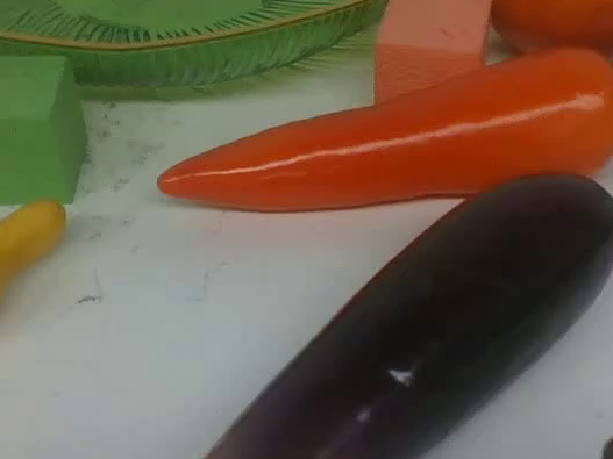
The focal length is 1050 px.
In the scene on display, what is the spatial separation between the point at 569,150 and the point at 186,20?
0.570 ft

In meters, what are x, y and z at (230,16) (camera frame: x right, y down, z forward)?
(-0.030, -0.084, 0.419)

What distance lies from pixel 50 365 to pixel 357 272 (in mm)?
91

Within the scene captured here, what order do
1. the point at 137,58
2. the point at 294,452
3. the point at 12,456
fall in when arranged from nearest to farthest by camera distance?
the point at 294,452, the point at 12,456, the point at 137,58

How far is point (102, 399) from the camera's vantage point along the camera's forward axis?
281mm

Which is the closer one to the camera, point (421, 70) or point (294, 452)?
point (294, 452)

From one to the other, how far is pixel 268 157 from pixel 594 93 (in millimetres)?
99

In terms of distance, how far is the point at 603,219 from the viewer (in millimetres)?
271

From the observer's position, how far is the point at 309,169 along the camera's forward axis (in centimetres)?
31.6

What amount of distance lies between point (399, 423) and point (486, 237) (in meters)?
0.05

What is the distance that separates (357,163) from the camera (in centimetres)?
31.5

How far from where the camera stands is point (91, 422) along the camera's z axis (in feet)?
0.90

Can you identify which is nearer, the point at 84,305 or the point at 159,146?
the point at 84,305

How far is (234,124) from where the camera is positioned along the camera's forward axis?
371 mm

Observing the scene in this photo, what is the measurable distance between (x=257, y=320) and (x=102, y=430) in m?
0.05

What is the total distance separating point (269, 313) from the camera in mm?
301

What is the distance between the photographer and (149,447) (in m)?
0.27

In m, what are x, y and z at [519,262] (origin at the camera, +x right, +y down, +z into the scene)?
(0.052, 0.008, 0.256)

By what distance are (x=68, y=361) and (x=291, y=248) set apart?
0.245 ft

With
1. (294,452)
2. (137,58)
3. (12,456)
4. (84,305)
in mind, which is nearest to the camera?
(294,452)

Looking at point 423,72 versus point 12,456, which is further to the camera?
point 423,72

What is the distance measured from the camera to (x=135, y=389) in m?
0.28

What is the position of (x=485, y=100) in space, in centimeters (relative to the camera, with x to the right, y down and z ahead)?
(5.3, -3.9, 31.5)
